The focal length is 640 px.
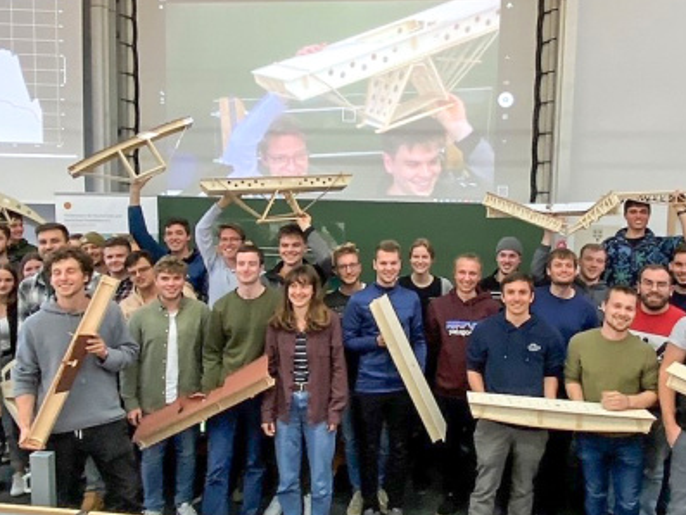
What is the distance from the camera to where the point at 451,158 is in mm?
5731

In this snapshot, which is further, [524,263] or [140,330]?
[524,263]

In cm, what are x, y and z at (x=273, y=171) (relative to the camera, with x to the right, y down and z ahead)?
(-60, -79, 612)

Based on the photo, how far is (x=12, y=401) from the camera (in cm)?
377

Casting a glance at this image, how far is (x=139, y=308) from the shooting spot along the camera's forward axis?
3519mm

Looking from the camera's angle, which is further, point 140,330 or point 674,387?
point 140,330

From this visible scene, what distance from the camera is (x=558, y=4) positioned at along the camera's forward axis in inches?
212

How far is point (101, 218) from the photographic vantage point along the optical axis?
5632 mm

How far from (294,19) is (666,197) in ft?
12.0

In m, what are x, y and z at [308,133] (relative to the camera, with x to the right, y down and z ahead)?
(-0.29, -1.14, 6.05)

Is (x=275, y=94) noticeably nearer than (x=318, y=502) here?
No

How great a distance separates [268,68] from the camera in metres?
6.09

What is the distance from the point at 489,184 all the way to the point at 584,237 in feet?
3.22

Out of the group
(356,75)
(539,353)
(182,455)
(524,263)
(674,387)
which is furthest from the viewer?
(356,75)

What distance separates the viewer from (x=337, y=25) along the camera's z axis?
19.2ft

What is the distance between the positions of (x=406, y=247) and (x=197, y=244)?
169 centimetres

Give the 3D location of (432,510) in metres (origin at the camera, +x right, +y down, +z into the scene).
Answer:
(0.55, 1.51, 3.77)

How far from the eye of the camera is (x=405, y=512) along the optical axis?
3.76 metres

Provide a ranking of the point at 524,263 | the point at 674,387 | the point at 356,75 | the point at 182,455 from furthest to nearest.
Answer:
the point at 356,75 > the point at 524,263 > the point at 182,455 > the point at 674,387

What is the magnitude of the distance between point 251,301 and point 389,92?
302cm

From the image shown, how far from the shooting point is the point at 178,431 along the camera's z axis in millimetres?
3375

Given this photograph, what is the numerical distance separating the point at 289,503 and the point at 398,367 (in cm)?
92

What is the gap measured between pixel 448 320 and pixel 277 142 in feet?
10.6
